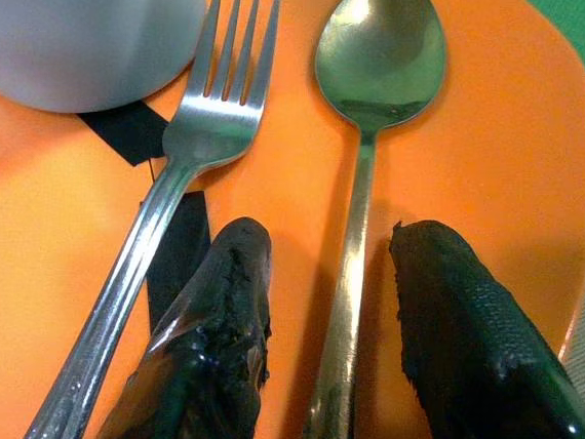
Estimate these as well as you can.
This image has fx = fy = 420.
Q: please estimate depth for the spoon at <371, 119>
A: 12.1 cm or so.
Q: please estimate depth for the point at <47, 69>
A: 10.0 cm or so.
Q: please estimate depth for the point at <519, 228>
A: 10.4 cm or so.
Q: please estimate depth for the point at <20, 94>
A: 10.9 cm or so.
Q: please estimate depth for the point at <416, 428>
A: 8.0 cm or so.
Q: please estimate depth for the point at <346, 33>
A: 12.7 cm or so.
